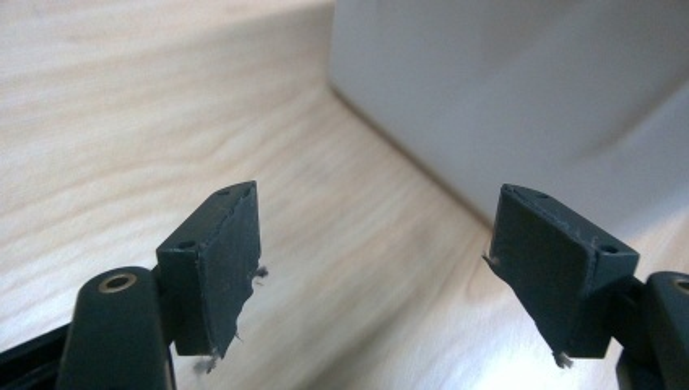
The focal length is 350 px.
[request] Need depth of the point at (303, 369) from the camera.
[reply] 11.5 centimeters
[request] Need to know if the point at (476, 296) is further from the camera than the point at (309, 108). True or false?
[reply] False
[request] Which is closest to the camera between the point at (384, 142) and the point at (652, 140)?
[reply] The point at (652, 140)
